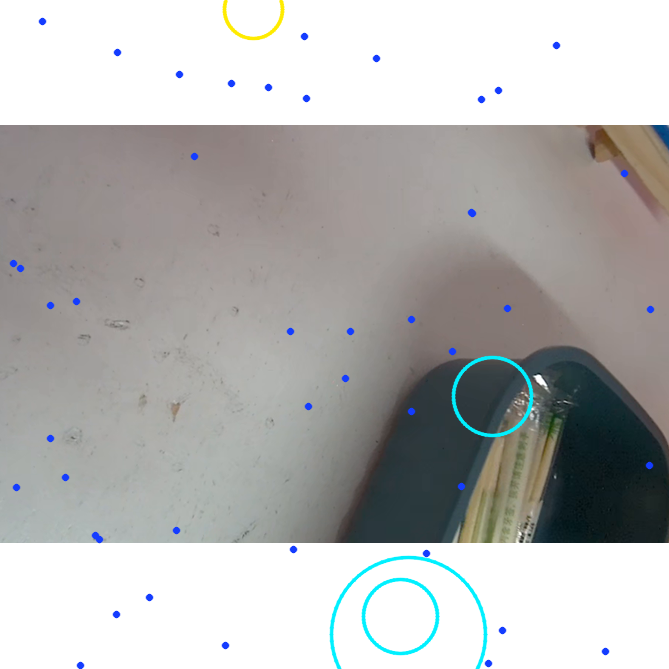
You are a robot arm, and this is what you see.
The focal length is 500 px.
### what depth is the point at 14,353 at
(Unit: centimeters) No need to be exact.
15

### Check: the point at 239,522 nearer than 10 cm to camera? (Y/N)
N

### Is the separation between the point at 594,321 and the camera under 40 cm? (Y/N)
Y

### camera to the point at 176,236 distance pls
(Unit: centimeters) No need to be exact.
18

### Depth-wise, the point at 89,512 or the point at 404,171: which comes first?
point at 89,512

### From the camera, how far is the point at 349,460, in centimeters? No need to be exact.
22

